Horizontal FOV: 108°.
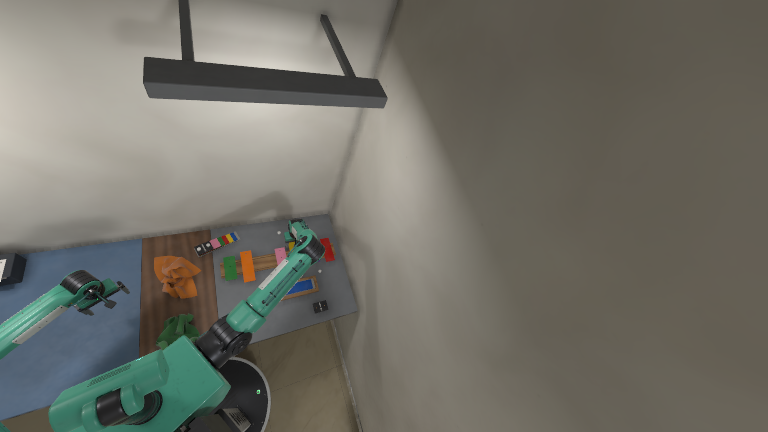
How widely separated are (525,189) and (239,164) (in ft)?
3.836

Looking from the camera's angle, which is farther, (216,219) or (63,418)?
(216,219)

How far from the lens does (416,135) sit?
2.983ft

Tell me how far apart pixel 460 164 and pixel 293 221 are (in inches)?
38.49

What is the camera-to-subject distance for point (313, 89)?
643mm

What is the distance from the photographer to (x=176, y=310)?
132.4 cm

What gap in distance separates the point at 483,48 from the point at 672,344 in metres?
0.643

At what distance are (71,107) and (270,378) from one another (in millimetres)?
1841

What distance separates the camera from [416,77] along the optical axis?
2.850 ft

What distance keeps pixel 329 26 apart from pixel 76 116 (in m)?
0.827

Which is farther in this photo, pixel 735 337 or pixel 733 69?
pixel 735 337

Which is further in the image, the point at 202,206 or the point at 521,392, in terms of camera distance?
the point at 202,206

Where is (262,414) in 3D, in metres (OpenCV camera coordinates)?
(-0.706, 1.154, 1.632)

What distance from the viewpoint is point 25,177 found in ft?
3.188

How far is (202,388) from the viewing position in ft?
2.647

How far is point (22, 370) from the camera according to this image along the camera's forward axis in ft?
3.502

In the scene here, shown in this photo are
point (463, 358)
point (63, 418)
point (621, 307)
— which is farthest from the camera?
point (463, 358)

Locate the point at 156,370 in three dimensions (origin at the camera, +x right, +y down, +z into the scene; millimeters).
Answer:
(-522, 355, 644)

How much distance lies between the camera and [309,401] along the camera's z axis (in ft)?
6.424

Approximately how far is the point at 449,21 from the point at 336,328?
207.0cm

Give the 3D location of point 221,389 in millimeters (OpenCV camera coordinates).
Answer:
(-490, 523, 847)

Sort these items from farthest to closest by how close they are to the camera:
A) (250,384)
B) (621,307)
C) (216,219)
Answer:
(250,384) > (216,219) > (621,307)

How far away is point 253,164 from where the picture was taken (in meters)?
1.286
